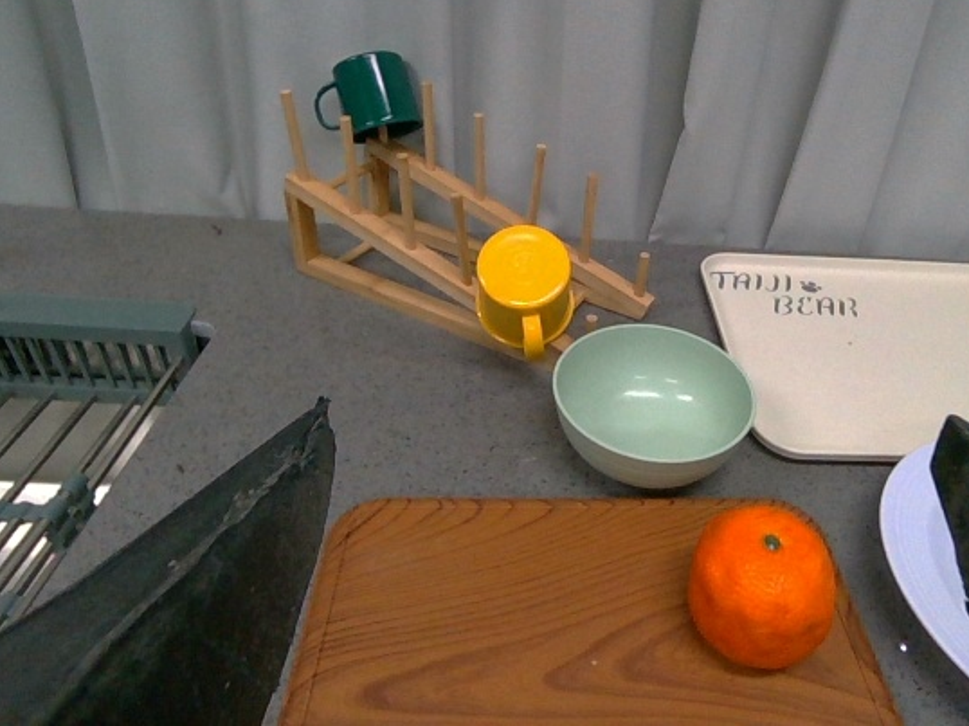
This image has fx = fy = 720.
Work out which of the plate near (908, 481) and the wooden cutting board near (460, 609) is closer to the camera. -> wooden cutting board
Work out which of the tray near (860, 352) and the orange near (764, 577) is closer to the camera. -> orange
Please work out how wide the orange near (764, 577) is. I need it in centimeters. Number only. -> 7.2
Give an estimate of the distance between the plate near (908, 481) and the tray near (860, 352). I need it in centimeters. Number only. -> 18.6
